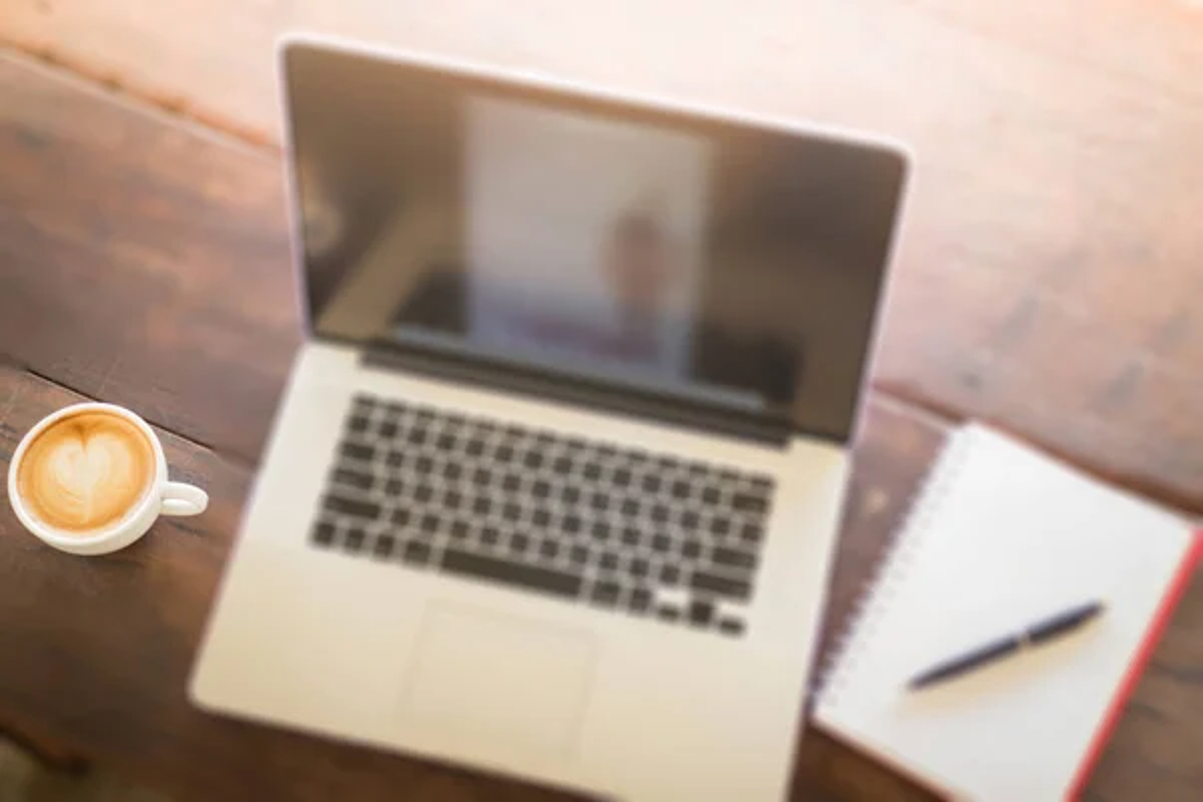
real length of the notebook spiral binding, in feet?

0.6 ft

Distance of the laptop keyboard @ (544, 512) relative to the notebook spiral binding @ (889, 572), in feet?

0.7 ft

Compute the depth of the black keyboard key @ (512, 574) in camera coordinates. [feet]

4.1 ft

